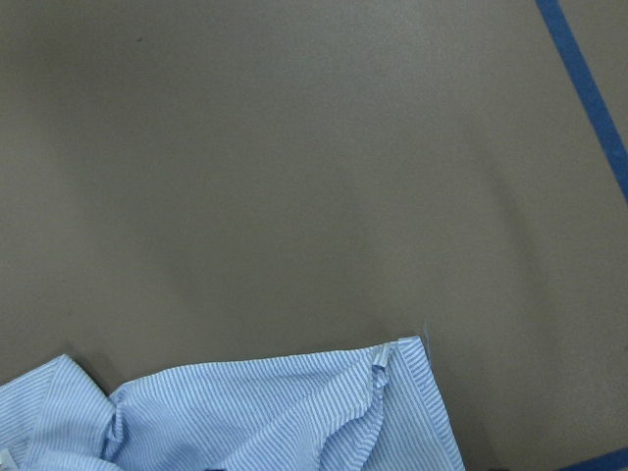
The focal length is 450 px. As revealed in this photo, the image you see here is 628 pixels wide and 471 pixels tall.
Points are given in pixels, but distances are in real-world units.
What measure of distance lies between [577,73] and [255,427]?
0.259 m

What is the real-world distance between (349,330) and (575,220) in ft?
0.435

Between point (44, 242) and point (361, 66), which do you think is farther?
point (44, 242)

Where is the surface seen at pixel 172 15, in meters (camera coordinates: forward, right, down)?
(0.273, -0.086, -0.132)

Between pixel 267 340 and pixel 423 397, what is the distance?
0.090 m

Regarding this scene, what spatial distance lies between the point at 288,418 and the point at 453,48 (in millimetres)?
221

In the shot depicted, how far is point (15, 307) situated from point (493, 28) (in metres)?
0.330

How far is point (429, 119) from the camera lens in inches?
9.76

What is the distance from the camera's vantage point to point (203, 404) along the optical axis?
10.26 inches

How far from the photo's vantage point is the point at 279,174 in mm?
260

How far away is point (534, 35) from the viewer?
0.240 m

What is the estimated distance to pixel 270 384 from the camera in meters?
0.256

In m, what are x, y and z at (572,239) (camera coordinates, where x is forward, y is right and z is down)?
(0.237, 0.135, 0.003)

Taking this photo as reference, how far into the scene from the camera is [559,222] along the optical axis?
23.8cm

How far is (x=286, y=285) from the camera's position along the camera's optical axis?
25.7 centimetres

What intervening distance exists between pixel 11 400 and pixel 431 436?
10.10 inches

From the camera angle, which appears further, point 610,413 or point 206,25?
point 206,25

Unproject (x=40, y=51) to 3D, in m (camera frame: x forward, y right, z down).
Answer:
(0.287, -0.174, -0.116)

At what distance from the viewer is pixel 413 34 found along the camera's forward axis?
250mm

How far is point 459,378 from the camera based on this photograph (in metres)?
0.246

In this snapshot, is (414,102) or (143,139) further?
(143,139)
